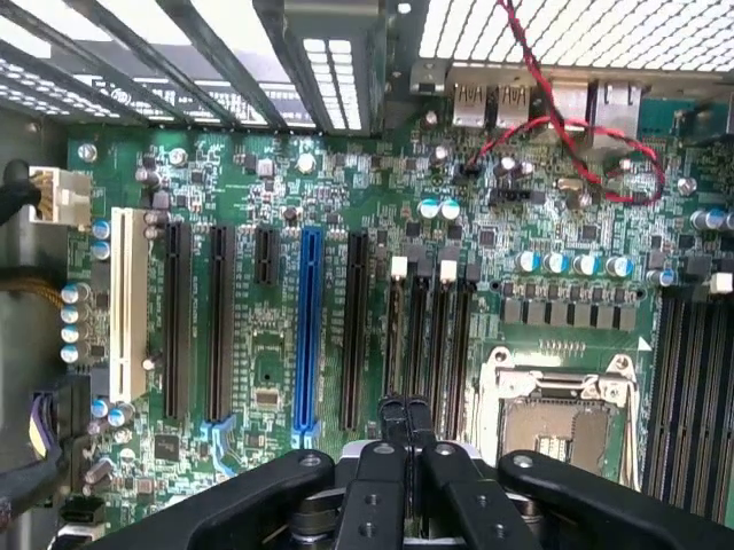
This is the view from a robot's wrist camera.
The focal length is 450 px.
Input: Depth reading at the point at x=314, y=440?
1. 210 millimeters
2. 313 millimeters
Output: 1
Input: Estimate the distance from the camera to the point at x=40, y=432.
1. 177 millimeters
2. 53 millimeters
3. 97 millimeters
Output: 1
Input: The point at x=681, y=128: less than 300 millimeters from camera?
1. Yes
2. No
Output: 1
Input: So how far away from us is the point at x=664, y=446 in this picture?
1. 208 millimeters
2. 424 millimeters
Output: 1
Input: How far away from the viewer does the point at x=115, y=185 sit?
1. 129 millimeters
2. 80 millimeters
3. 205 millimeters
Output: 3
